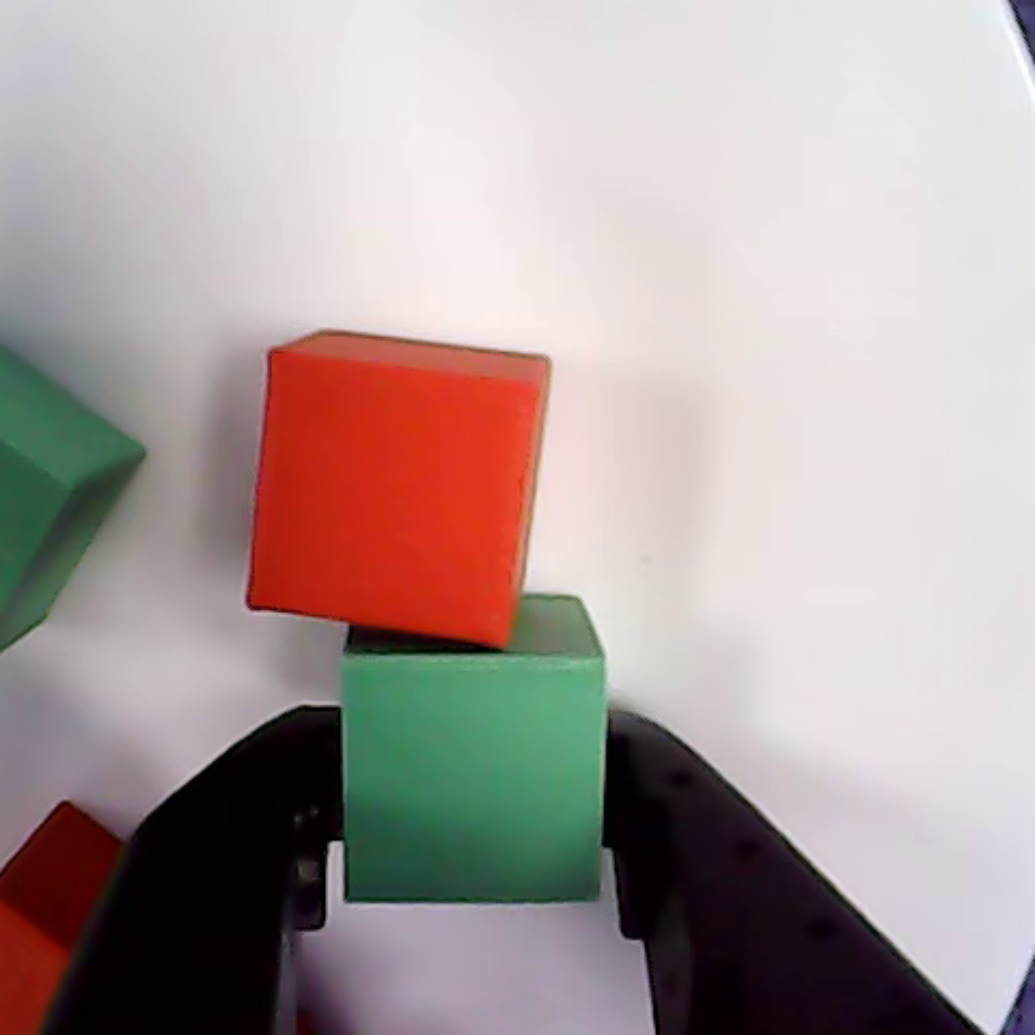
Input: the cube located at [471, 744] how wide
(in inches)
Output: 0.8in
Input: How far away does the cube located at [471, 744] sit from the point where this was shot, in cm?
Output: 8.7cm
